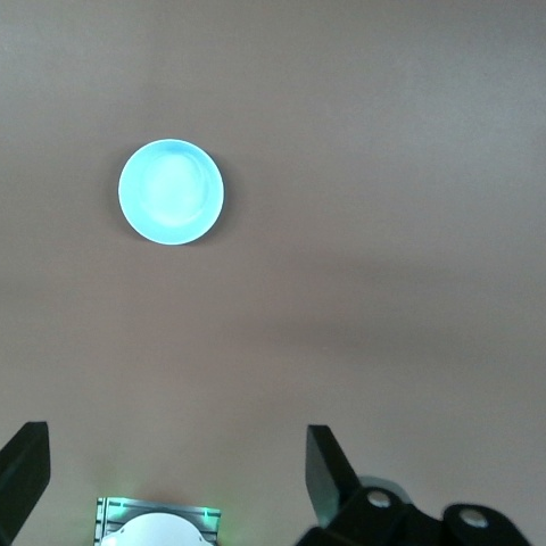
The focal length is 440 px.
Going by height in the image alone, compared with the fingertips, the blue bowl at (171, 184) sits higher.
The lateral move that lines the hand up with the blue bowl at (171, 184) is 0.034 metres left.
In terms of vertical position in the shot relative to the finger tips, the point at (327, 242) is further up.
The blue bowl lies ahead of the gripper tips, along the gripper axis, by 0.392 metres.
